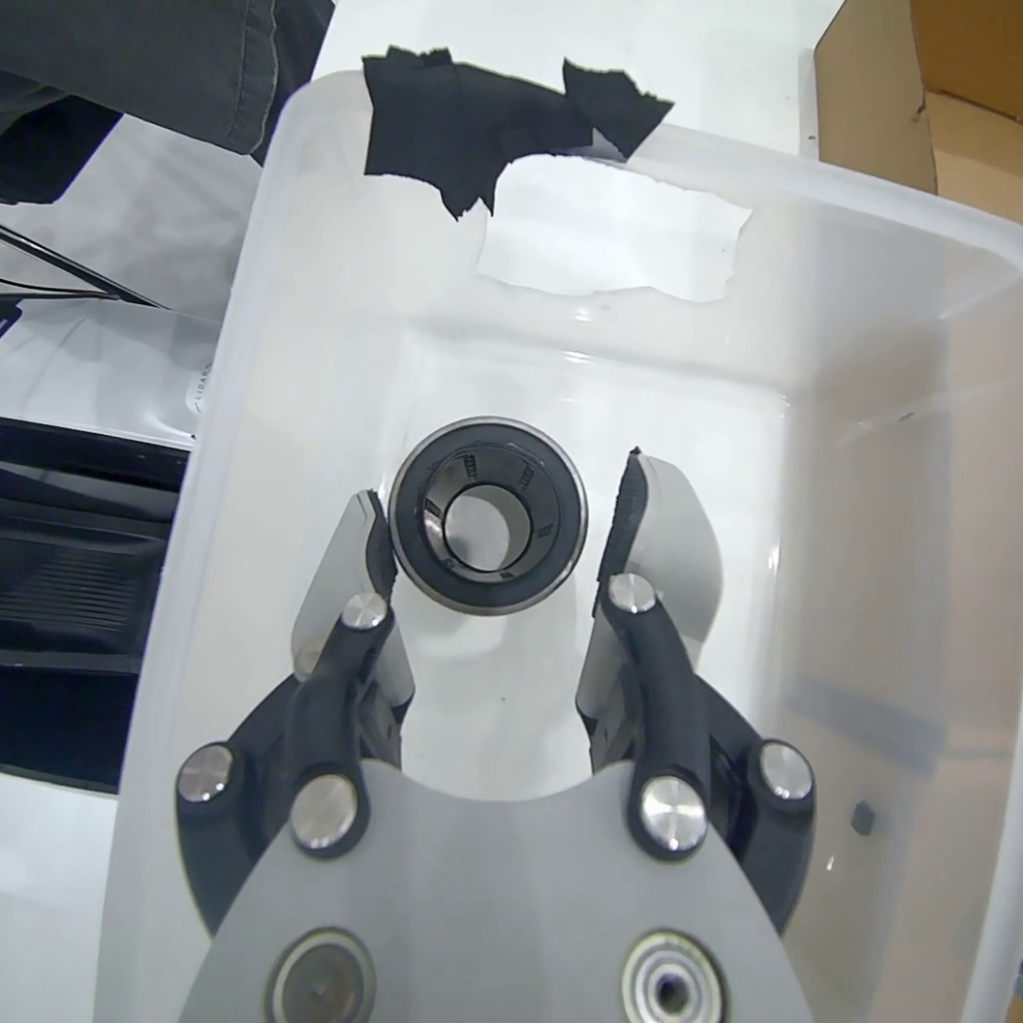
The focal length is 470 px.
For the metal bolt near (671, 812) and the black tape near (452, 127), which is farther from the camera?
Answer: The black tape
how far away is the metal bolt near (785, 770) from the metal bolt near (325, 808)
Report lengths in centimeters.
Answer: 6.5 centimeters
